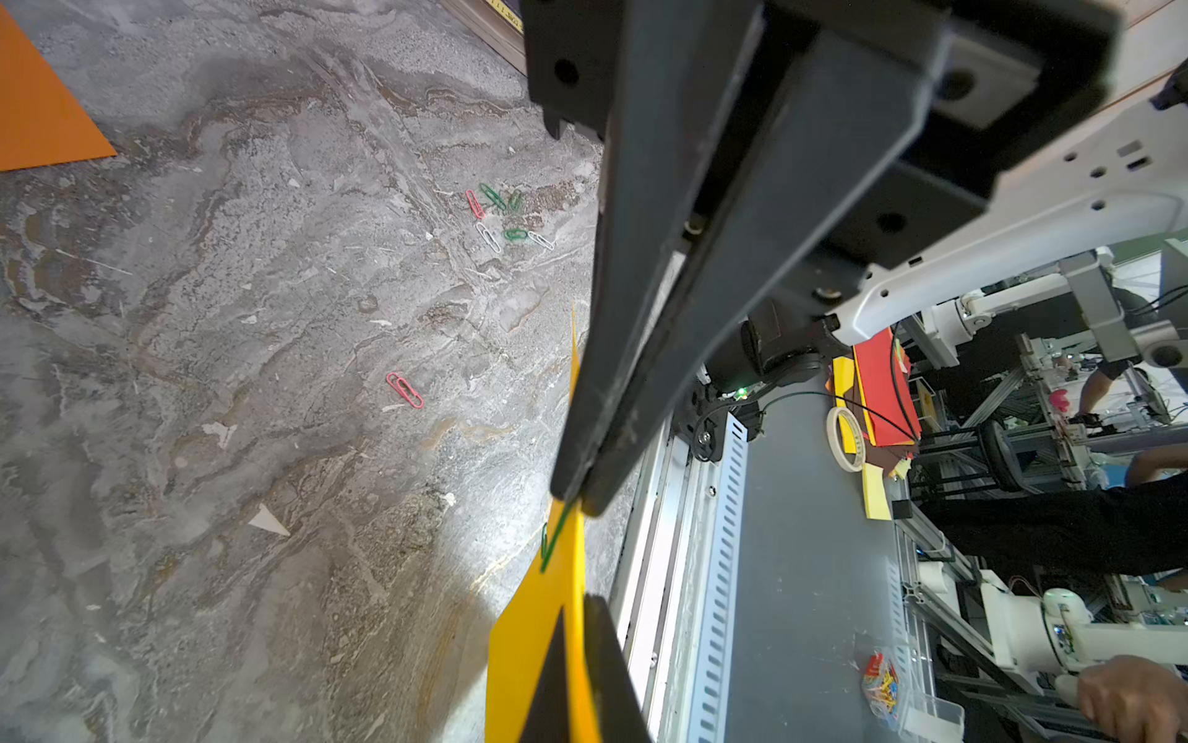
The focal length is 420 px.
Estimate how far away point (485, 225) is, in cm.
34.6
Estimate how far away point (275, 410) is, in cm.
22.4
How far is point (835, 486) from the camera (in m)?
0.576
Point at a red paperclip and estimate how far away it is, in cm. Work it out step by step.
Position in the image: (402, 385)
Edge pixels: (388, 373), (422, 406)
Size in pixels = √((422 - 388)² + (406 - 373)²) = 47 px
Real size ≈ 2.9 cm
Distance = focal length · real size / size in pixels = 420 · 2.9 / 47 = 25.9 cm
